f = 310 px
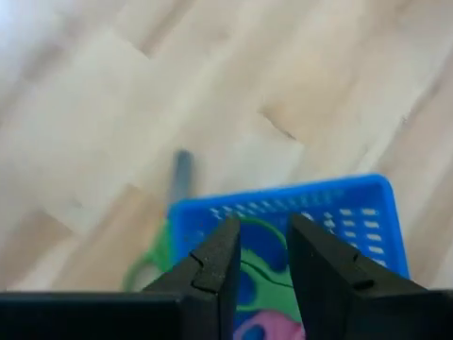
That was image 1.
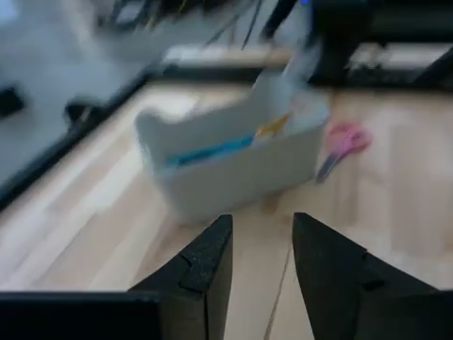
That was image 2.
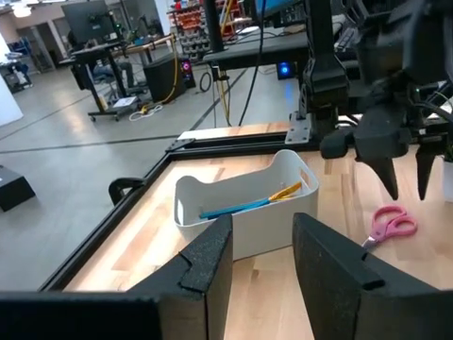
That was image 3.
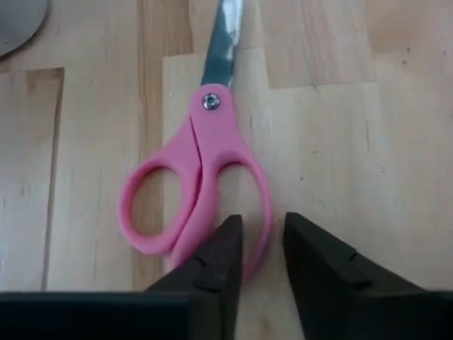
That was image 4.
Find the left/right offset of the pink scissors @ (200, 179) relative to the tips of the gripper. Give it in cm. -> 2.2 left
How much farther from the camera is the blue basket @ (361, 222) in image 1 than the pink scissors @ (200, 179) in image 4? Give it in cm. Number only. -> 7.9
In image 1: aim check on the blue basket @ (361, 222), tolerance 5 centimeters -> no
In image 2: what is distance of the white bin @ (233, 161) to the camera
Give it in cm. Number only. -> 28.7
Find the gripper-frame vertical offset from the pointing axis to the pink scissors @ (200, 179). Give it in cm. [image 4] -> 1.9 up
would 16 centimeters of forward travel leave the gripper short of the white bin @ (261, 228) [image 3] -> yes
